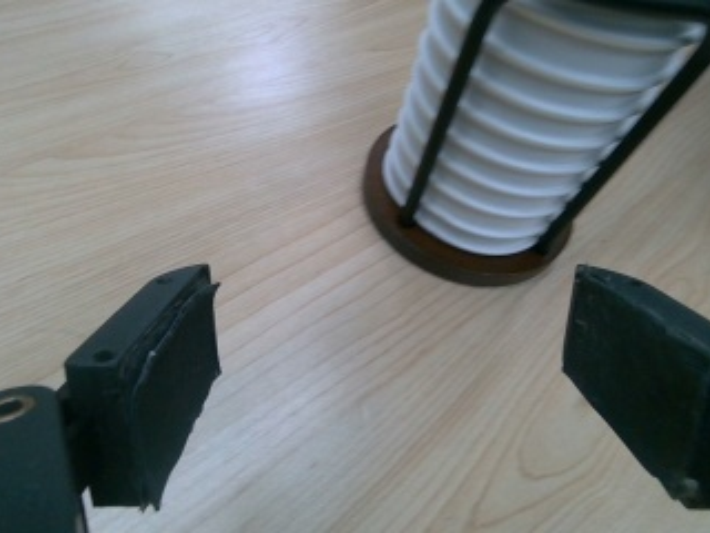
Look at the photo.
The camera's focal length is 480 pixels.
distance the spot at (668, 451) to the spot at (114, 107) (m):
0.270
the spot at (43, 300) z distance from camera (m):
0.183
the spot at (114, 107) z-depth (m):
0.248
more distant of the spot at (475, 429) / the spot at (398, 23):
spot at (398, 23)
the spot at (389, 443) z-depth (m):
0.175
